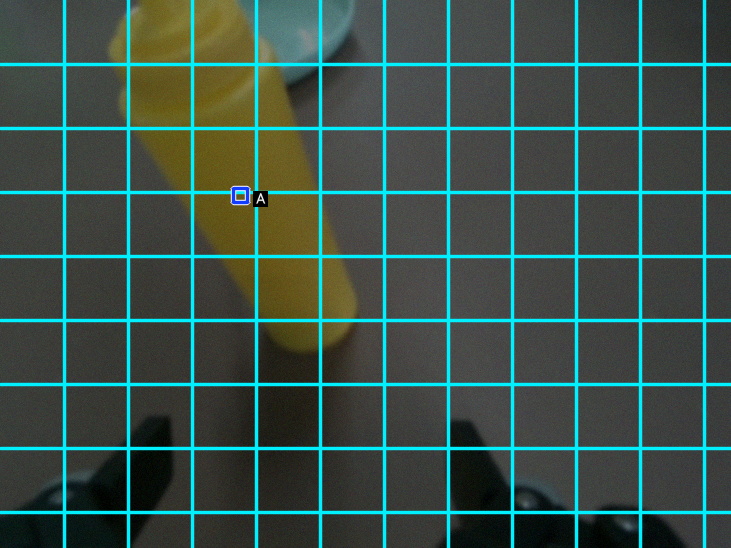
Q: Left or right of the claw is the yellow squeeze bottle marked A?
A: Left for the yellow squeeze bottle marked A.
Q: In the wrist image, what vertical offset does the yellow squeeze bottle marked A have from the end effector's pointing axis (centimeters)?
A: You need 8.1 centimetres up.
